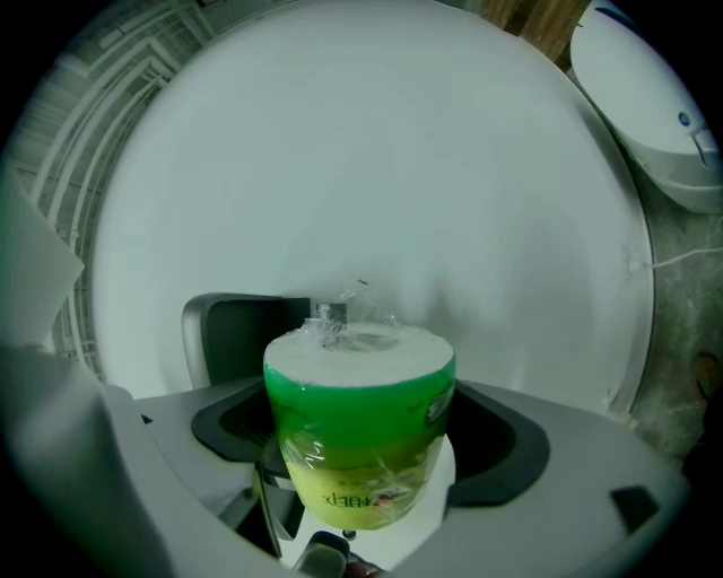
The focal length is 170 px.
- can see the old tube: No.
- farther item, point x=489, y=309 vs point x=226, y=329: Point x=489, y=309.
- can see the green-wrapped new roll: Yes.
